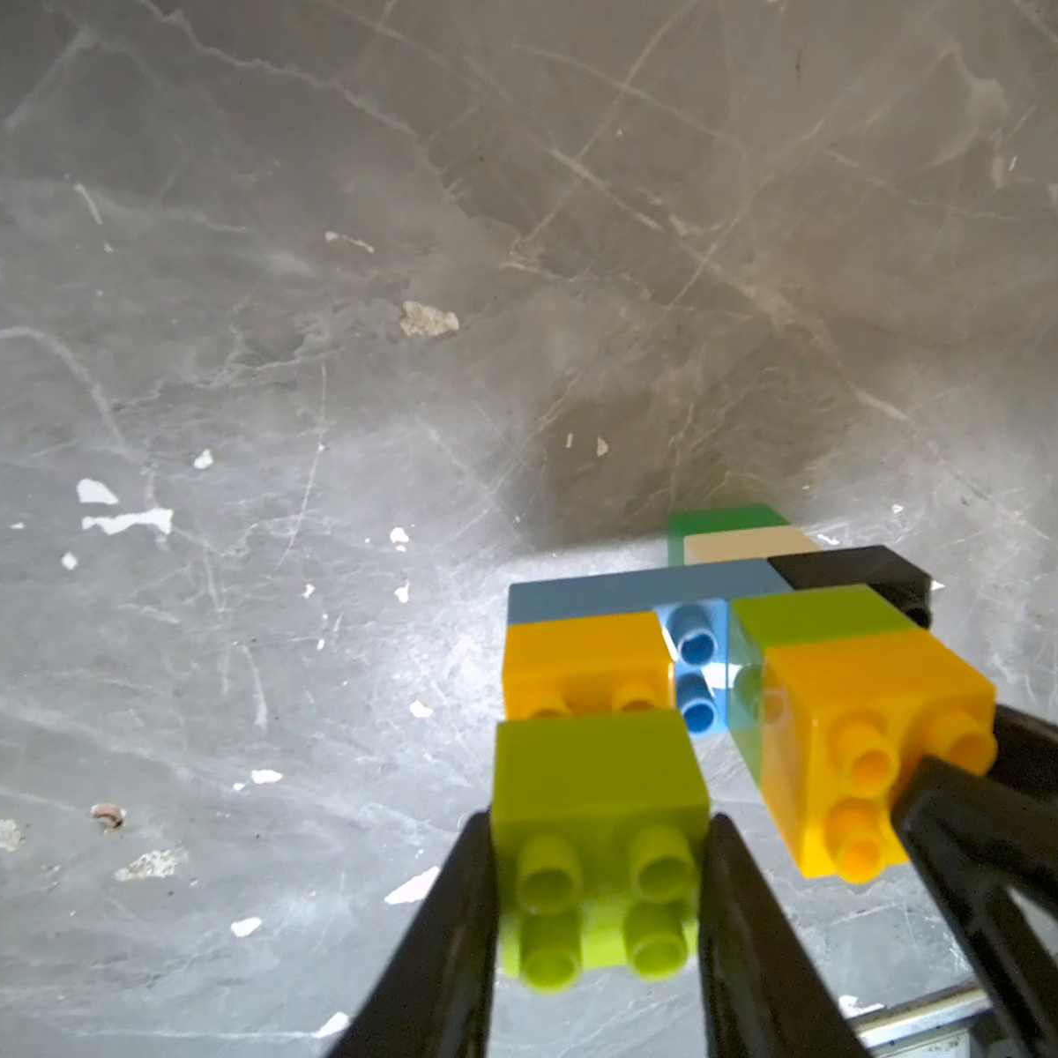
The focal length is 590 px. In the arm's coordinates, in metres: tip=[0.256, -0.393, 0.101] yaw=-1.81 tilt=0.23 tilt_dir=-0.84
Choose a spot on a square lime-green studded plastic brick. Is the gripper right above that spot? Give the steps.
Square lime-green studded plastic brick: pixel (598, 809)
Where the gripper would land: (588, 853)
Error right in the picture ≈ 0.001 m
Error up in the picture ≈ 0.015 m
Picture right, in the arm's axes = (cos(yaw), sin(yaw)) = (cos(-1.81), sin(-1.81)) = (-0.237, -0.972)
Picture up, in the arm's axes = (-sin(yaw), cos(yaw)) = (0.972, -0.237)
Move = error right × picture right + error up × picture up = 0.001 × (-0.237, -0.972) + 0.015 × (0.972, -0.237) = (0.014, -0.005) m
Target = tip + move = (0.256, -0.393) + (0.014, -0.005) = (0.270, -0.398) m
Distance to move = √(0.014² + (-0.005)²) = 0.015 m
Lined up (within 0.02 m)? 0.015 < 0.02, so yes
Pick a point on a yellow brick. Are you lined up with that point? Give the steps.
Yellow brick: pixel (875, 703)
Where the gripper would land: (588, 853)
Error right in the picture ≈ 0.045 m
Error up in the picture ≈ 0.023 m
Picture right, in the arm's axes = (cos(yaw), sin(yaw)) = (cos(-1.81), sin(-1.81)) = (-0.237, -0.972)
Picture up, in the arm's axes = (-sin(yaw), cos(yaw)) = (0.972, -0.237)
Move = error right × picture right + error up × picture up = 0.045 × (-0.237, -0.972) + 0.023 × (0.972, -0.237) = (0.012, -0.049) m
Target = tip + move = (0.256, -0.393) + (0.012, -0.049) = (0.268, -0.442) m
Distance to move = √(0.012² + (-0.049)²) = 0.050 m
Lined up (within 0.02 m)? 0.050 ≥ 0.02, so no
